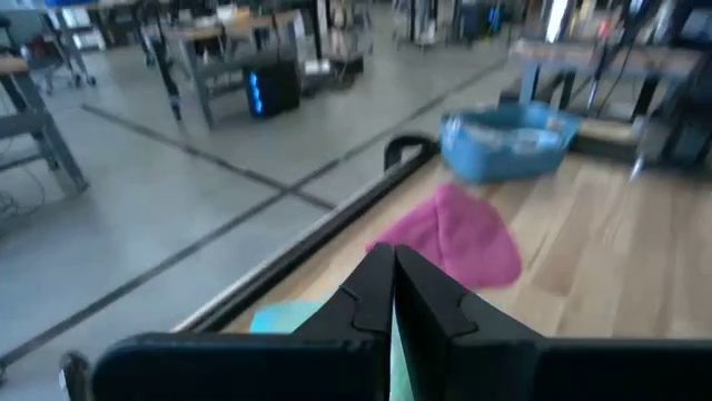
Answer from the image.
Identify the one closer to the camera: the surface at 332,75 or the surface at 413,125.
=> The surface at 413,125
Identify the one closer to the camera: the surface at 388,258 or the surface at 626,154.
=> The surface at 388,258
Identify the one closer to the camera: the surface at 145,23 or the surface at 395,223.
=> The surface at 395,223
